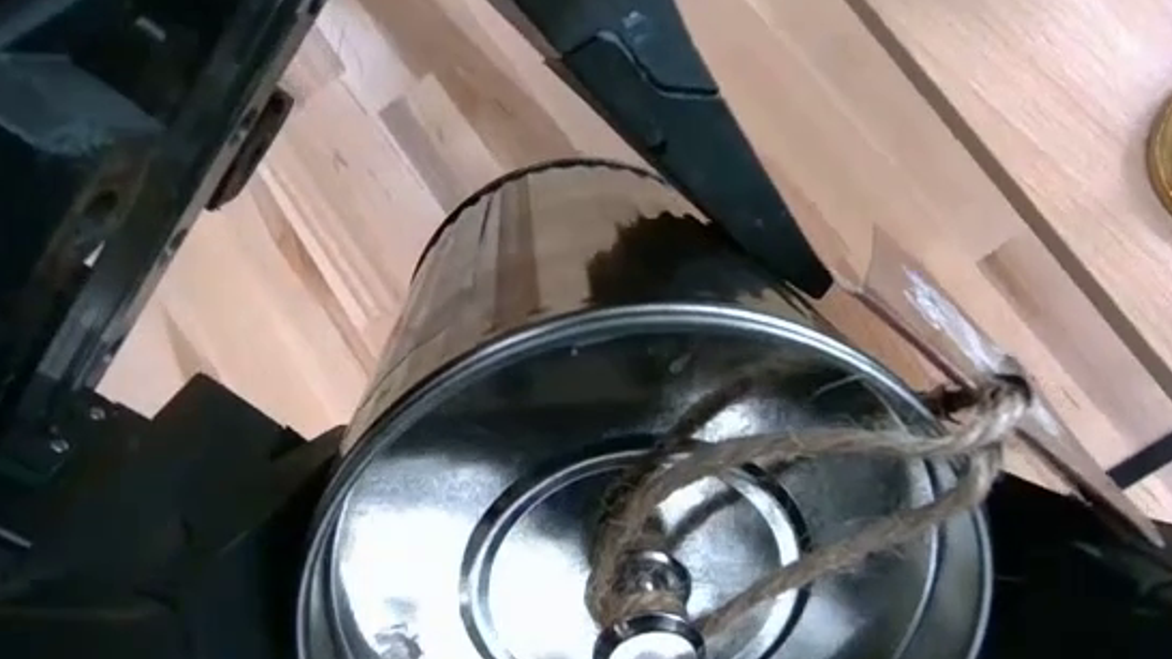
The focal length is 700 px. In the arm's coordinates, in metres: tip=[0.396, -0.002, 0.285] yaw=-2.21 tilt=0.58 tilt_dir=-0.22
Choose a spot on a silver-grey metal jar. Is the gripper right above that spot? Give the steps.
Silver-grey metal jar: at (591, 310)
Where the gripper would land: (624, 450)
Gap right in the image ≈ 0.003 m
Gap up in the image ≈ 0.014 m
Image right, in the arm's axes = (cos(yaw), sin(yaw)) = (cos(-2.21), sin(-2.21)) = (-0.597, -0.803)
Image up, in the arm's axes = (-sin(yaw), cos(yaw)) = (0.803, -0.597)
Move = gap right × image right + gap up × image up = 0.003 × (-0.597, -0.803) + 0.014 × (0.803, -0.597) = (0.009, -0.011) m
New position = tip + move = (0.396, -0.002) + (0.009, -0.011) = (0.405, -0.013) m
Distance to move = √(0.009² + (-0.011)²) = 0.014 m
Lined up (within 0.02 m)? 0.014 < 0.02, so yes
